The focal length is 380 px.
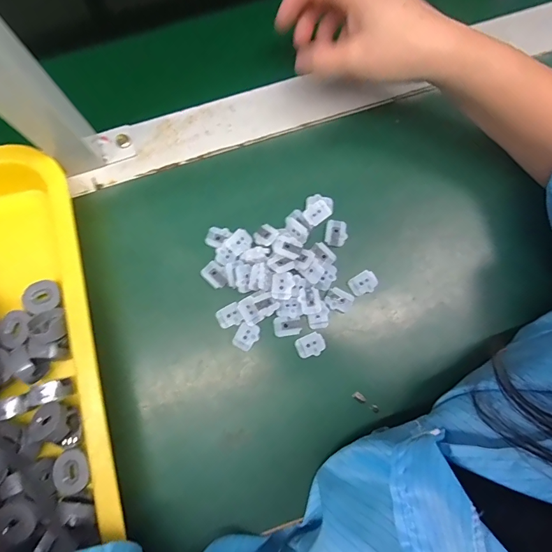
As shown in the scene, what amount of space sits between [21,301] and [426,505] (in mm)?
301

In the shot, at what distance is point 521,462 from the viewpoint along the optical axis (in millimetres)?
186

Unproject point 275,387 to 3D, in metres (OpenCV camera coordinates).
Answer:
(-0.001, 0.120, 0.413)

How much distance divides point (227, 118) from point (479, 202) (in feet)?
0.771

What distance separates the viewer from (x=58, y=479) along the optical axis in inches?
10.54

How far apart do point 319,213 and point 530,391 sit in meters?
0.186

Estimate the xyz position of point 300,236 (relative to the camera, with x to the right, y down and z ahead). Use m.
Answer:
(0.020, -0.031, 0.306)

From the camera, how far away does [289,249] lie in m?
0.303

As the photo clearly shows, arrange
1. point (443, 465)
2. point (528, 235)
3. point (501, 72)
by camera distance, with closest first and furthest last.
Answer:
1. point (443, 465)
2. point (501, 72)
3. point (528, 235)

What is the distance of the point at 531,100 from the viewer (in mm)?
262

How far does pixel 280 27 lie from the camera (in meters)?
0.302

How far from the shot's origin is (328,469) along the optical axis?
0.846ft

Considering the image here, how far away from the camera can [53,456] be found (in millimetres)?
276

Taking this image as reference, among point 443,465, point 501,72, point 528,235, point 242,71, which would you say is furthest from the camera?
point 242,71

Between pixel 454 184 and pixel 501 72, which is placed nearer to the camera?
pixel 501 72

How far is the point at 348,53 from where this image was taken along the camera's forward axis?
0.909ft

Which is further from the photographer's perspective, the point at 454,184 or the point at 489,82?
the point at 454,184

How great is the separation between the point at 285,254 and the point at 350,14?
175 mm

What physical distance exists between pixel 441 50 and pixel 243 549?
0.355 meters

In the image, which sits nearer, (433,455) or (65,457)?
(433,455)

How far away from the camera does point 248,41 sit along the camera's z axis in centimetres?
37.8

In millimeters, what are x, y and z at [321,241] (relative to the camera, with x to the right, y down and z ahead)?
(38, -29, 317)

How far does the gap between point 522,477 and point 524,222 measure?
22.2cm
